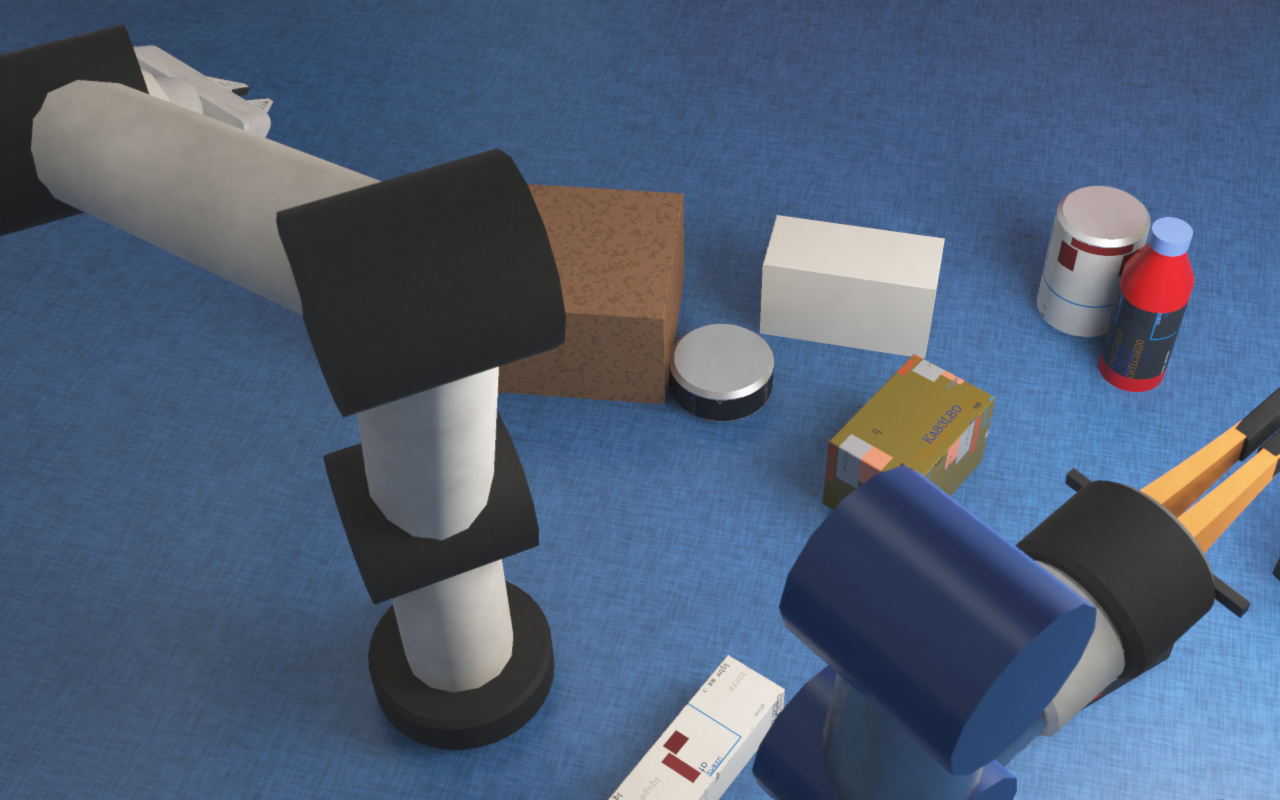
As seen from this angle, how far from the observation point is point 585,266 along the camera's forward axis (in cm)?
125.4

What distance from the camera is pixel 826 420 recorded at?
4.168ft

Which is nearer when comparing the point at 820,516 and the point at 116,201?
the point at 116,201

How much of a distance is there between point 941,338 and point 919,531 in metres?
0.80

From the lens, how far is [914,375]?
1.20 meters

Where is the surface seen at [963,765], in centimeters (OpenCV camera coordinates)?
(11.3, 12.8, 55.1)

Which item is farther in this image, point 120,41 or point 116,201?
point 120,41

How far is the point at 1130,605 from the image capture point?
680 mm

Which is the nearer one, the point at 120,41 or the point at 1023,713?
the point at 1023,713

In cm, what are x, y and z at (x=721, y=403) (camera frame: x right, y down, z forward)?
(6.5, 0.3, 125.0)

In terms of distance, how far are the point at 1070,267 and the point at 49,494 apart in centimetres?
83.6

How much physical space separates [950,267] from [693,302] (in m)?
0.23

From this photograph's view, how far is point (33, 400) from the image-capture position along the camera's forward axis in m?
1.31

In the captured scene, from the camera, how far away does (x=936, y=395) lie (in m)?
1.19

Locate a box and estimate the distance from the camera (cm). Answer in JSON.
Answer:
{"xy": [850, 286], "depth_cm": 127.3}

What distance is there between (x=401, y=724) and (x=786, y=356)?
0.46m

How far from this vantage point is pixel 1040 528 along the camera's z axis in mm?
717

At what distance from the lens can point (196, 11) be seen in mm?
1686
